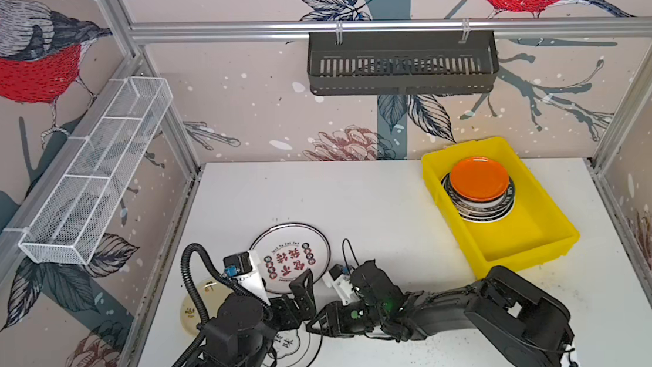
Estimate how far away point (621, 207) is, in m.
1.20
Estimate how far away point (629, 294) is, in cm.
97.3
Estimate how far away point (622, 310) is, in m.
0.95
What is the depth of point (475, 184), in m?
1.11
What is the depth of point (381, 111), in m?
1.18
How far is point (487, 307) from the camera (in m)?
0.57
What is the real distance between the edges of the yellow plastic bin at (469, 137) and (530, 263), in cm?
40.6
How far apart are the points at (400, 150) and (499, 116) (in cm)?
29.4
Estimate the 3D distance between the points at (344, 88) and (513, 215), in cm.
54.0
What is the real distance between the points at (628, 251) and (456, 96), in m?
0.59
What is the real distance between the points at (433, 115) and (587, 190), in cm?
49.6
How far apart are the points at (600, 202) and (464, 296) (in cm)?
72.7
